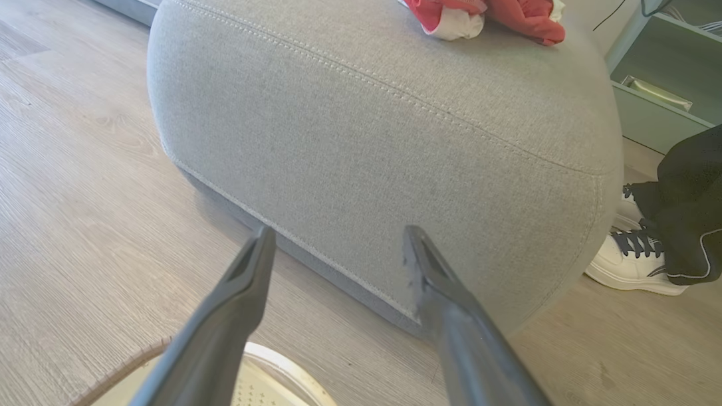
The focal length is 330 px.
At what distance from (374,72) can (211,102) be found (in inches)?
7.73

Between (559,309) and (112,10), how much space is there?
5.143 feet

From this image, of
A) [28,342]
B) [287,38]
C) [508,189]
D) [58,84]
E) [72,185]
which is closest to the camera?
[508,189]

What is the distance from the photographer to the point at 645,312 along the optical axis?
0.645 metres

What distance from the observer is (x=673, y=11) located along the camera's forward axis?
3.617 feet

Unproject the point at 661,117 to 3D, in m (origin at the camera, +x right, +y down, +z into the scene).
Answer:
(1.150, -0.329, 1.237)

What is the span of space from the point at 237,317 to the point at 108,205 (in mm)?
590

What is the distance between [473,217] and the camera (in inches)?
10.89

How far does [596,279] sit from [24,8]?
1.772m

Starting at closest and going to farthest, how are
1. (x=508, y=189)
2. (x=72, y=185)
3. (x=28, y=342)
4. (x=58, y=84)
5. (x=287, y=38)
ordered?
1. (x=508, y=189)
2. (x=287, y=38)
3. (x=28, y=342)
4. (x=72, y=185)
5. (x=58, y=84)

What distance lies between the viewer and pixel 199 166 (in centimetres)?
43.5

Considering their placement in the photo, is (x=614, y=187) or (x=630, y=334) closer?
(x=614, y=187)

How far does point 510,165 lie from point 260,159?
0.254 meters

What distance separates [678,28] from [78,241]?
182.7 cm

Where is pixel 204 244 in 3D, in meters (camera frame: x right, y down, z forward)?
(-0.251, 0.066, 0.510)

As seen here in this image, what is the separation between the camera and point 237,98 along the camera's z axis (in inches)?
13.29

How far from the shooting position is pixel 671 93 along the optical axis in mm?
1242

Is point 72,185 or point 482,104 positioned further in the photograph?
point 72,185

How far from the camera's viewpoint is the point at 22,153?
1.798 feet

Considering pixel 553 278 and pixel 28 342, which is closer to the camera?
pixel 553 278

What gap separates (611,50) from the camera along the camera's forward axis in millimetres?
1244

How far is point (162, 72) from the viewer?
37.8 cm

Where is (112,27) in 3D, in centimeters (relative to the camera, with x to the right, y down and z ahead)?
(-78.9, -55.9, 96.4)
